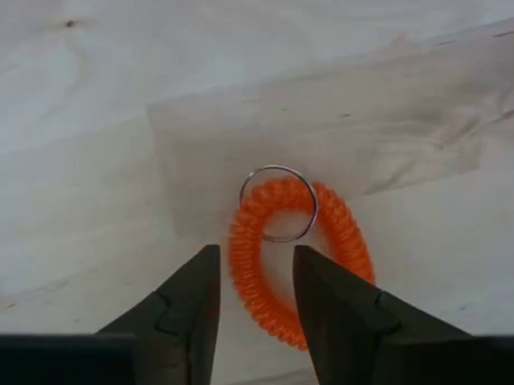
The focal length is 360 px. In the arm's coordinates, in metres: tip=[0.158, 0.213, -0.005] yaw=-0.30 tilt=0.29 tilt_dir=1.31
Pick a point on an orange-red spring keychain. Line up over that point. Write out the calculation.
Orange-red spring keychain: pixel (287, 193)
Where the gripper would land: (258, 258)
Gap right in the image ≈ 0.009 m
Gap up in the image ≈ 0.021 m
Image right, in the arm's axes = (cos(yaw), sin(yaw)) = (cos(-0.30), sin(-0.30)) = (0.955, -0.296)
Image up, in the arm's axes = (-sin(yaw), cos(yaw)) = (0.296, 0.955)
Move = gap right × image right + gap up × image up = 0.009 × (0.955, -0.296) + 0.021 × (0.296, 0.955) = (0.015, 0.017) m
Goal = tip + move = (0.158, 0.213) + (0.015, 0.017) = (0.173, 0.230) m
Distance to move = √(0.015² + 0.017²) = 0.023 m
Lined up to begin with (within 0.02 m)? 0.023 ≥ 0.02, so no
